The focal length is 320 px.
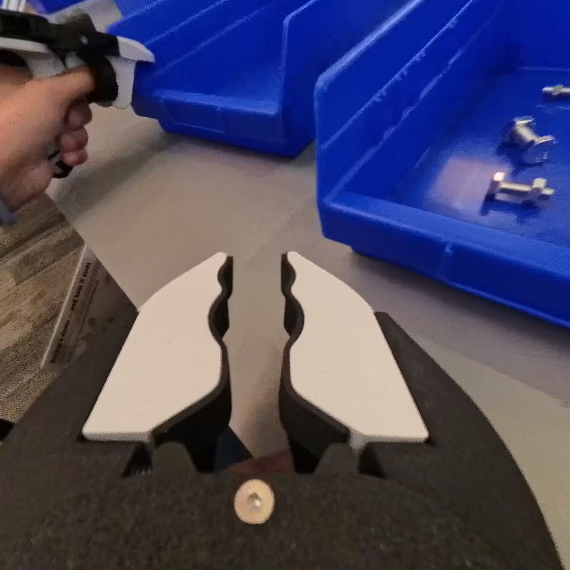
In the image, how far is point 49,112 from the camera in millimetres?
243

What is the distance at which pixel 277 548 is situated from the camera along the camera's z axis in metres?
0.04

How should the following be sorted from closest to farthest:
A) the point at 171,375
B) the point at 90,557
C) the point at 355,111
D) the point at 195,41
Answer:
the point at 90,557
the point at 171,375
the point at 355,111
the point at 195,41

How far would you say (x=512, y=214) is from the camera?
0.21m

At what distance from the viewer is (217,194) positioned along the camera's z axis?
0.27 metres

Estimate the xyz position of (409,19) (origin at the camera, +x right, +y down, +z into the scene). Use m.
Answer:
(0.062, -0.136, 0.167)

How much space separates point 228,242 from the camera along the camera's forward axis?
23.2 cm

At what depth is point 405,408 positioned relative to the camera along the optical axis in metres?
0.07

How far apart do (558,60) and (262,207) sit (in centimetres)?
28.5

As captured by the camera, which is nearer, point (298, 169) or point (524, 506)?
point (524, 506)

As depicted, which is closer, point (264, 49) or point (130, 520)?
point (130, 520)

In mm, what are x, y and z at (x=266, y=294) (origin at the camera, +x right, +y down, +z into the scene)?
(-13, 6, 198)

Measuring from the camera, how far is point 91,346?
7.8 centimetres

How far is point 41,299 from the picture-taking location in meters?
1.23

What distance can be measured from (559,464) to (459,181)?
0.567ft

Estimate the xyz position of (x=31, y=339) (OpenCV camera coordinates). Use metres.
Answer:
(-0.954, 0.203, 1.116)

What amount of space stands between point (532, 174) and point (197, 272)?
0.771 feet

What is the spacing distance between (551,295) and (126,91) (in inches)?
14.33

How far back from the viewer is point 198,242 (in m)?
0.24

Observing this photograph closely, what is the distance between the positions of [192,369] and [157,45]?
1.255 feet

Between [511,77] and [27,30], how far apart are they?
40.4cm

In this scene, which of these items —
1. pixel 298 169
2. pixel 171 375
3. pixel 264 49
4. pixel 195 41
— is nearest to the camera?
pixel 171 375

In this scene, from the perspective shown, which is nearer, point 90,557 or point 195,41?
point 90,557
